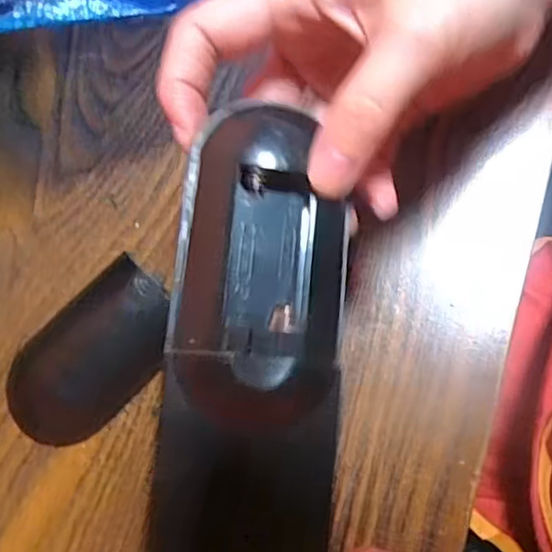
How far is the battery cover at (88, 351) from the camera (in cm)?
25.1
